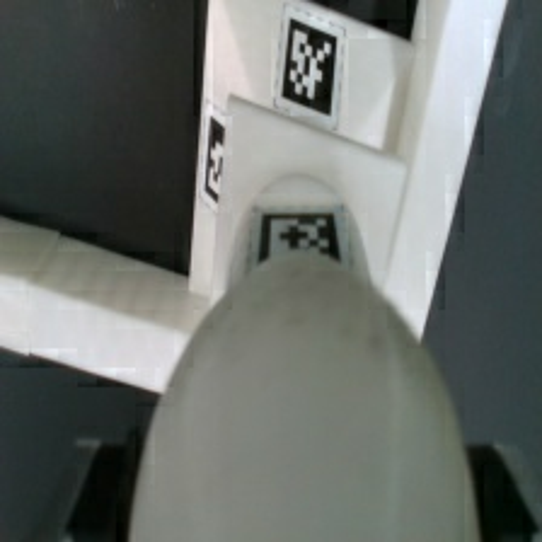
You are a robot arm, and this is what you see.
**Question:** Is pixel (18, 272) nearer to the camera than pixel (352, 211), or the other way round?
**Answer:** pixel (352, 211)

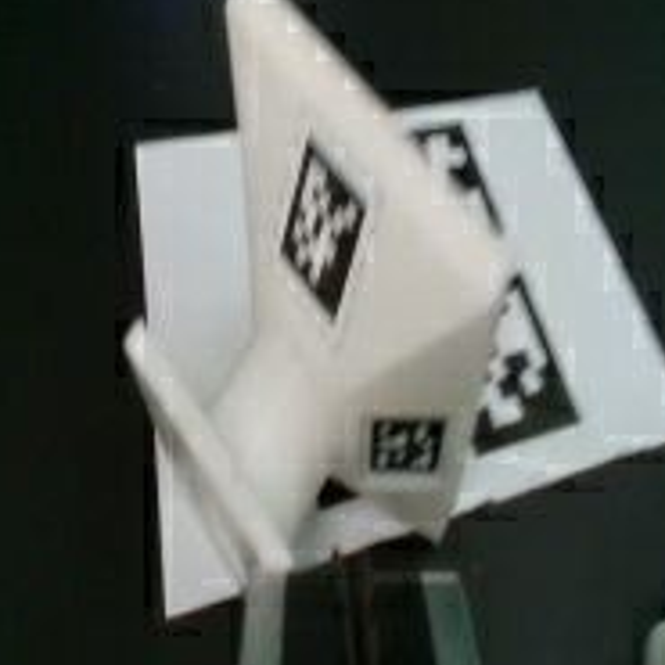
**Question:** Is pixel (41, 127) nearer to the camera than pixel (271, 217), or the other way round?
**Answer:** pixel (271, 217)

